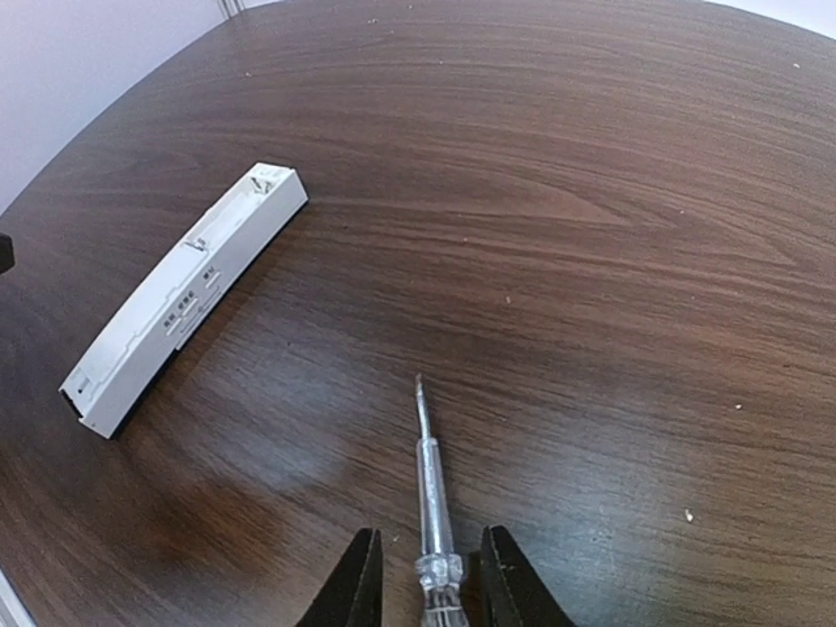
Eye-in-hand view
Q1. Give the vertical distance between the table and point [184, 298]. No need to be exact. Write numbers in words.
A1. Two centimetres

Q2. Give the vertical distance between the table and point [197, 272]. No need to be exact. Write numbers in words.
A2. Two centimetres

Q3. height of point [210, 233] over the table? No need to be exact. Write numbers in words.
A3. Two centimetres

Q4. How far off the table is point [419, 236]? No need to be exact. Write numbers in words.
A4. Zero centimetres

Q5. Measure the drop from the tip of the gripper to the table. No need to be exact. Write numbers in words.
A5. Three centimetres

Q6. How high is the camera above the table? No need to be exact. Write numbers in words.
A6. Thirteen centimetres

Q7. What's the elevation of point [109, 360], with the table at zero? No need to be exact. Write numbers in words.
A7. Two centimetres

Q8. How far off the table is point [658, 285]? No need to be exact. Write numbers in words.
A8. Zero centimetres

